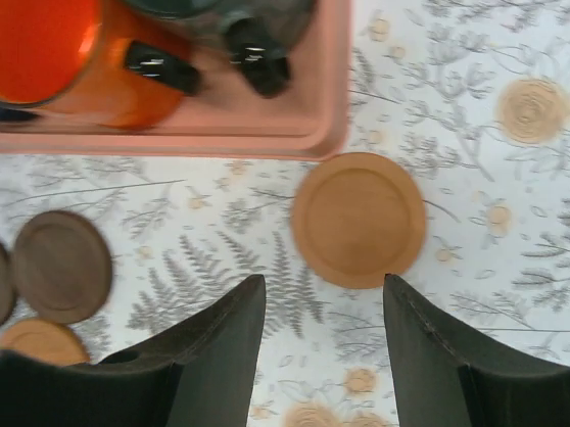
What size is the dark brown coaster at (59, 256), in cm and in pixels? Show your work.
Real size ≈ 8.9 cm
Edges: (61, 211), (61, 323)
Apparent size = 323 - 211 = 112 px
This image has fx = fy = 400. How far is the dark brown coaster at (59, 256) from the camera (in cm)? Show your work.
Distance from the camera = focal length × real size / apparent size = 400 × 8.9 / 112 = 31.8 cm
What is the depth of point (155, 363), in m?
0.069
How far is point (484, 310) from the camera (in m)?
0.261
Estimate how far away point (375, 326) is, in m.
0.276
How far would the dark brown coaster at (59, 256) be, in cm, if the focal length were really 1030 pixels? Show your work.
Distance from the camera = focal length × real size / apparent size = 1030 × 8.9 / 112 = 81.8 cm
